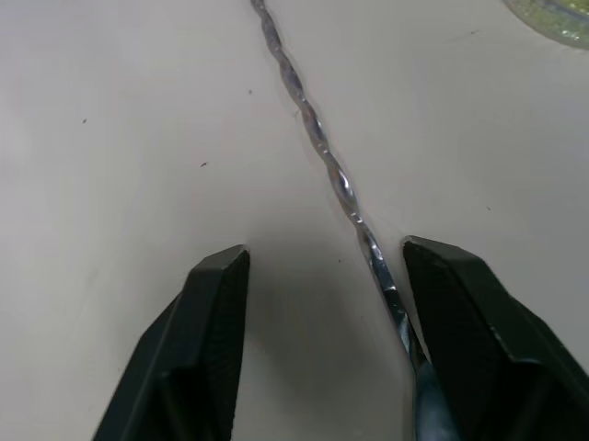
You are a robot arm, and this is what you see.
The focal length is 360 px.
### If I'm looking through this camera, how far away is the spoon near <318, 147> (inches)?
~5 in.

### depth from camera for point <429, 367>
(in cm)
~9 cm.

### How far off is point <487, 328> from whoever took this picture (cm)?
~6 cm.

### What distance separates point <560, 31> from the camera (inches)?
~5 in.

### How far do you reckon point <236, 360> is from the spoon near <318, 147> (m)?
~0.07 m.

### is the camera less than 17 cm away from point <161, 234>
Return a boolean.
True

